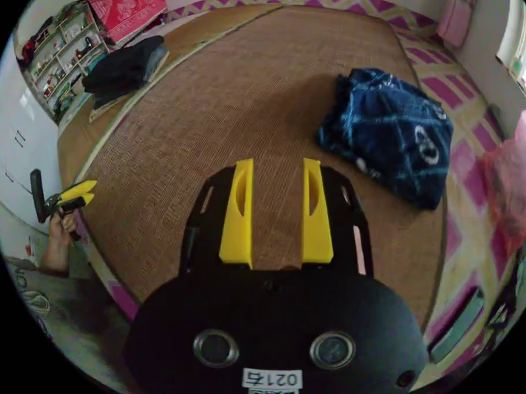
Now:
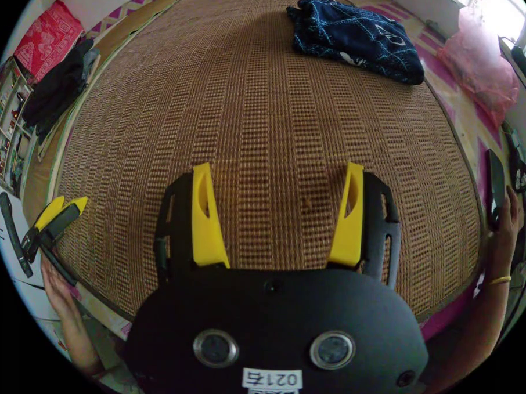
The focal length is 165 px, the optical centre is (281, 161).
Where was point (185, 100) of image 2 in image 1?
[211, 158]
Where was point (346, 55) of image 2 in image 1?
[362, 164]
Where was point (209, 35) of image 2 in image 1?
[257, 87]
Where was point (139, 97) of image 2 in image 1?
[181, 131]
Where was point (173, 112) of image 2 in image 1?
[200, 165]
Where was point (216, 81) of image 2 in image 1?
[239, 152]
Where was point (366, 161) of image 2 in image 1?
hidden
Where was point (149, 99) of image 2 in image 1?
[187, 139]
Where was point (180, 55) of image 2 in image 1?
[225, 102]
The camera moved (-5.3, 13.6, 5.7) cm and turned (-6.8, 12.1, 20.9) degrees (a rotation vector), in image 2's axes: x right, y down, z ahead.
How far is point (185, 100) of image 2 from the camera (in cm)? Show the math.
Match in image 1: (211, 158)
Lens distortion: too large to triangulate
Depth by eye ≈ 25.7 cm
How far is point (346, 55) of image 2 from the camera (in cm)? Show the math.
Match in image 1: (362, 164)
Lens distortion: too large to triangulate
Depth by eye ≈ 28.8 cm
